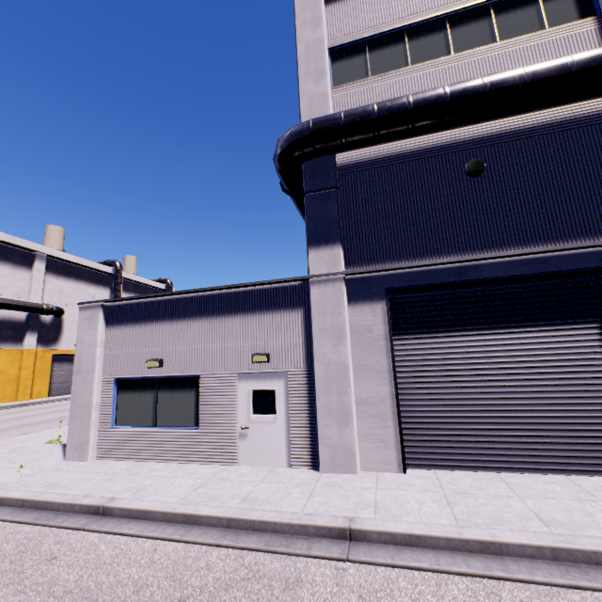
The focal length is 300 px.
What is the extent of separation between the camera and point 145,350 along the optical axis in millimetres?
9453

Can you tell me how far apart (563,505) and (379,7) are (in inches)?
532

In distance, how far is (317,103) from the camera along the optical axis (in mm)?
9109

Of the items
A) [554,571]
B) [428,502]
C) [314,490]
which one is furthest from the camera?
[314,490]

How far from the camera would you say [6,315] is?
2867 cm

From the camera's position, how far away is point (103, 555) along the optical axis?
4.93 metres

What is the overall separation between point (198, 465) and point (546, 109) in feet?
42.7

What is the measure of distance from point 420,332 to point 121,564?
7386mm

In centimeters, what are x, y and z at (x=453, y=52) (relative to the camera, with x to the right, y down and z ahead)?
(438, -713, 862)

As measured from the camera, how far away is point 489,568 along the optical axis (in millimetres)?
4113

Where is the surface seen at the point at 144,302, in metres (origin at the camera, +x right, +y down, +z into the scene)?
(-5.09, 0.05, 9.77)

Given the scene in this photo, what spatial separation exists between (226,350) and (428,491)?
5945 mm

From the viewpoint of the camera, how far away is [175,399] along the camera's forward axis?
29.6 ft

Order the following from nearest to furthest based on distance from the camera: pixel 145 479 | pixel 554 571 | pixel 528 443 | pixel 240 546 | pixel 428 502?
pixel 554 571 → pixel 240 546 → pixel 428 502 → pixel 528 443 → pixel 145 479

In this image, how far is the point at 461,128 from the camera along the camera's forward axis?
318 inches

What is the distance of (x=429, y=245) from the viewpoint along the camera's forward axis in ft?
25.5

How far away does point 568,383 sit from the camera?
6758mm

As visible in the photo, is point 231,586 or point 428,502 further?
point 428,502

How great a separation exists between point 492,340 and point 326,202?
5519 mm

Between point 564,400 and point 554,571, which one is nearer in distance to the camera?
point 554,571

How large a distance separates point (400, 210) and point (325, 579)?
25.6ft

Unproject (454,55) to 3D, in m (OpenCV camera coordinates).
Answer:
(4.32, -6.91, 8.46)

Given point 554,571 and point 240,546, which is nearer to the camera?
point 554,571
